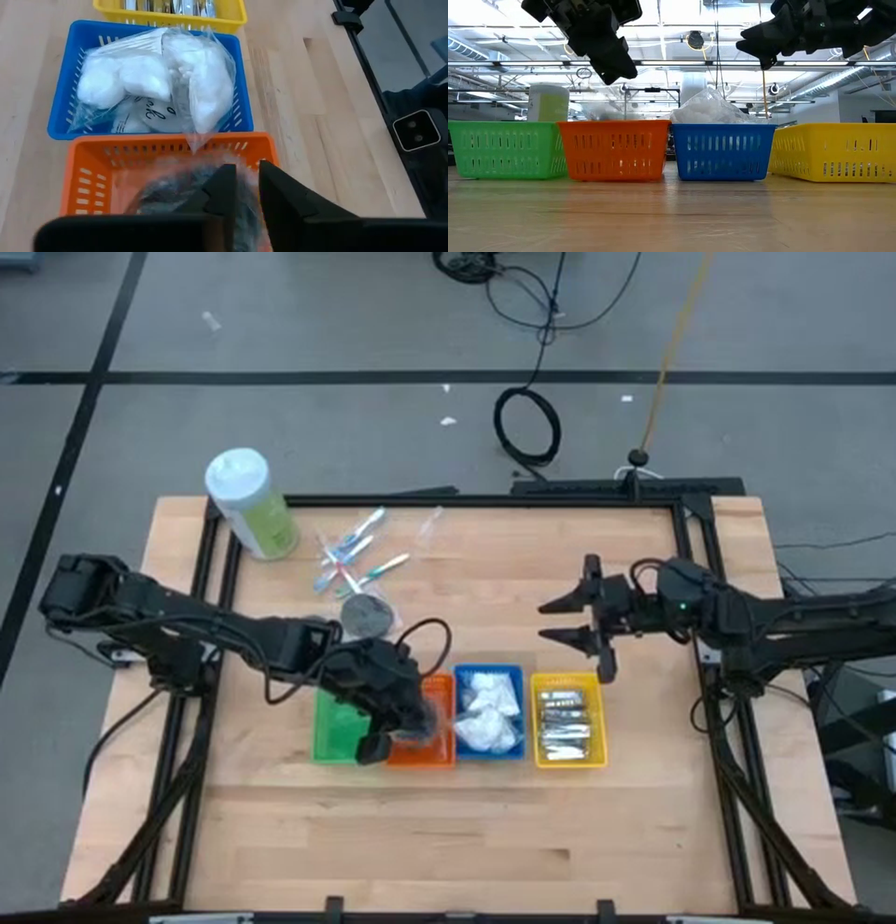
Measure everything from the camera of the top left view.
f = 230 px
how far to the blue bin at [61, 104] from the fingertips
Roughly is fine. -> Roughly 6 inches
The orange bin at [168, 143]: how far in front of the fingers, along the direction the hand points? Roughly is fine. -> Roughly 3 inches
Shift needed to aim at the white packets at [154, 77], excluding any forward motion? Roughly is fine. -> 3 inches left, 1 inch up
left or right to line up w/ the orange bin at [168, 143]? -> Left
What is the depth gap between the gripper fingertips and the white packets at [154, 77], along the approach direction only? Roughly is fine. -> Roughly 3 inches
